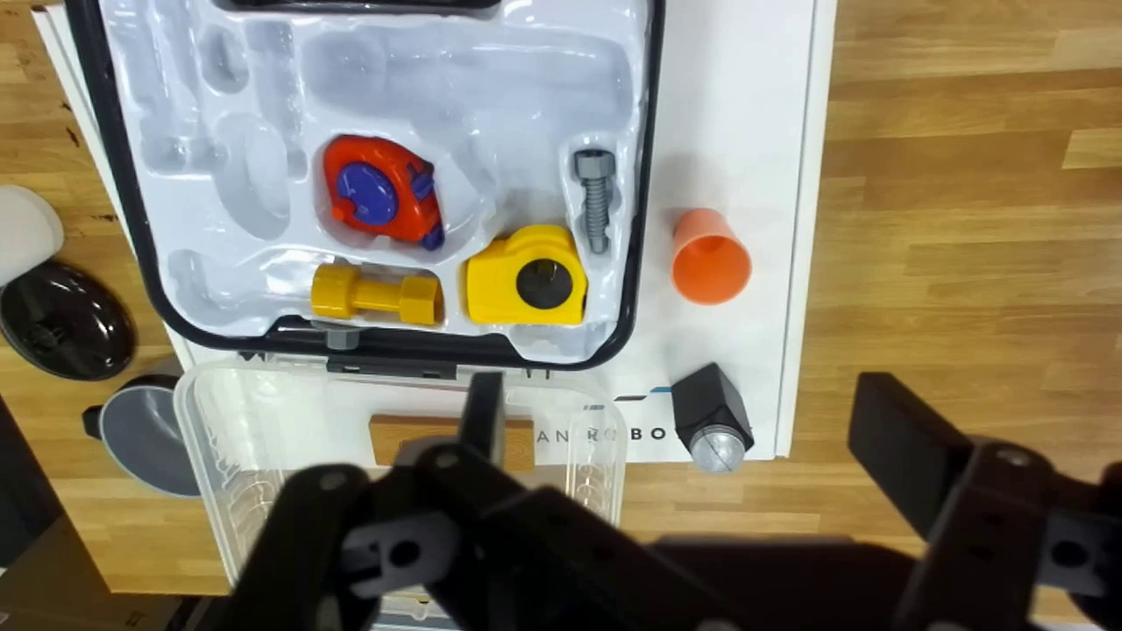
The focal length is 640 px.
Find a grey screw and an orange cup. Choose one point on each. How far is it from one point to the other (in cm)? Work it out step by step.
Grey screw: pixel (596, 202), depth ≈ 31.6 cm
Orange cup: pixel (713, 264), depth ≈ 33.9 cm
Difference across the image ≈ 6.9 cm
Depth difference = 33.9 − 31.6 = 2.3 cm
Distance = √(difference across the image² + depth difference²) = √(6.9² + 2.3²) = 7.3 cm
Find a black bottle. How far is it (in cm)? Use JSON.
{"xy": [709, 398], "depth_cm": 39.0}
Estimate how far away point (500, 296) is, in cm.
33.8
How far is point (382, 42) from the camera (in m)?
0.317
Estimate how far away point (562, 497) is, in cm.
9.7
